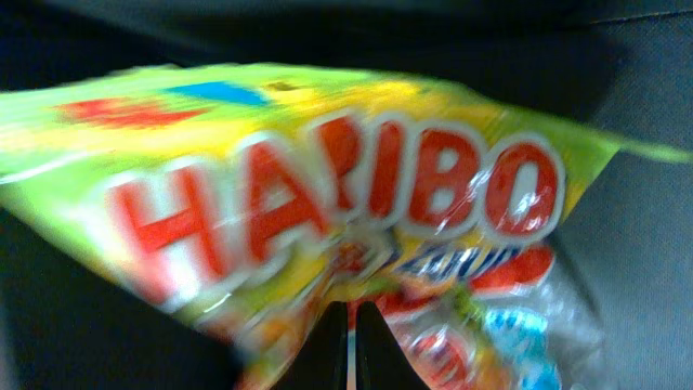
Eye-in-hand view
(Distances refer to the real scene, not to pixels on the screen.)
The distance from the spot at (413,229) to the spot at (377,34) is 6.9 cm.
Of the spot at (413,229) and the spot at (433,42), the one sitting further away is the spot at (433,42).
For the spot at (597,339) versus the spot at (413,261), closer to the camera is the spot at (413,261).
